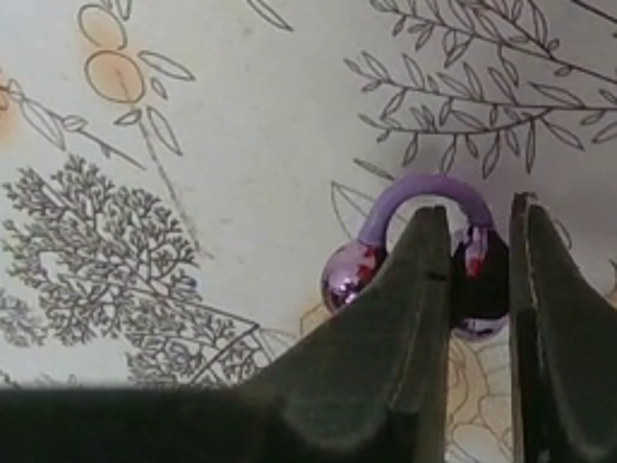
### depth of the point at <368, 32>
about 5.9 inches

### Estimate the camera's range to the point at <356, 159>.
about 6.6 inches

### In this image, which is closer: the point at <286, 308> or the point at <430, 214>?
the point at <430, 214>

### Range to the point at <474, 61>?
about 5.7 inches

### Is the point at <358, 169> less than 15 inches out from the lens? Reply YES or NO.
YES

